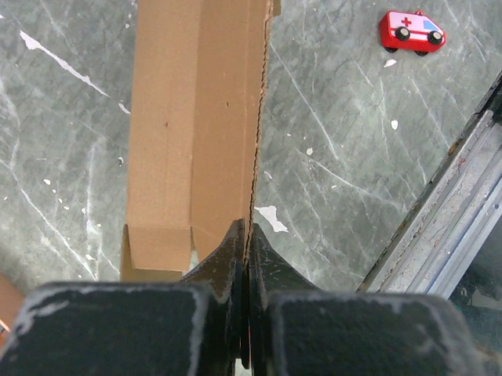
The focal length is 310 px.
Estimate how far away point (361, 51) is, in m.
0.34
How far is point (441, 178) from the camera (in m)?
0.35
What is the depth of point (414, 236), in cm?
34.8
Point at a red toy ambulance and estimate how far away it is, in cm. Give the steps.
Location: (413, 31)
Edges: (380, 32), (445, 32)
Span in pixels = 445 - 380 = 65 px
Actual span ≈ 7.3 cm
Distance from the camera = focal length · actual span / span in pixels = 310 · 7.3 / 65 = 34.8 cm
